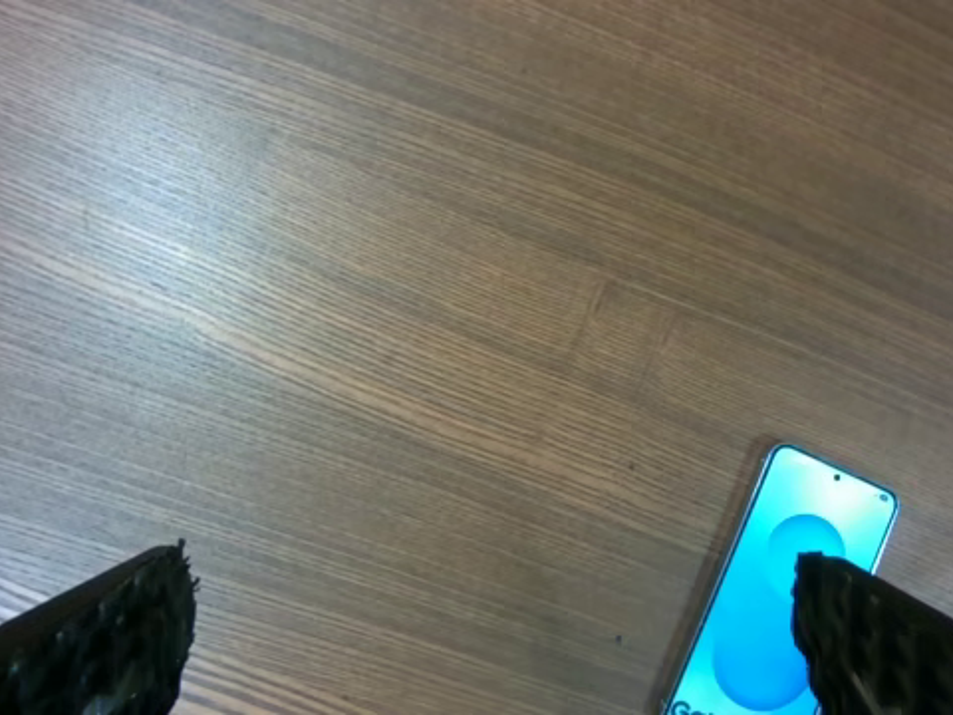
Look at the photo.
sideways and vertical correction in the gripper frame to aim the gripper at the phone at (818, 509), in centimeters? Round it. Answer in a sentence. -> It's 15 cm to the right and 13 cm down.
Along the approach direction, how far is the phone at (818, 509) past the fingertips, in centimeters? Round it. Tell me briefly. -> 17 cm more.
